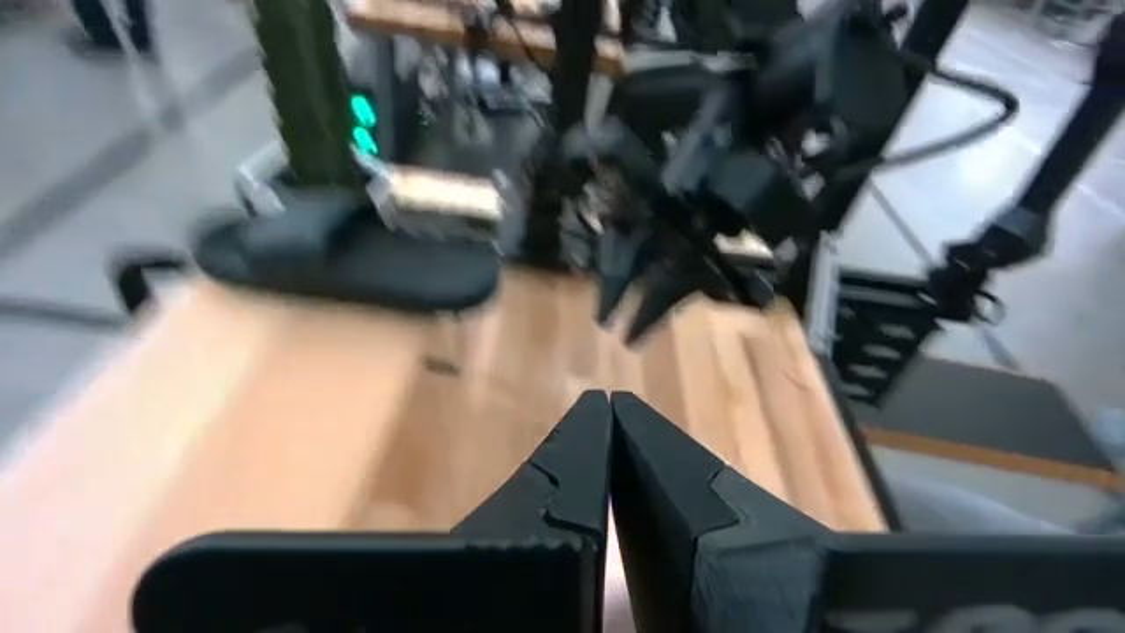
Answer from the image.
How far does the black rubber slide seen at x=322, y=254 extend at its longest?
24.0 cm
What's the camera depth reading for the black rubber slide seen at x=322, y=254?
44.4 cm
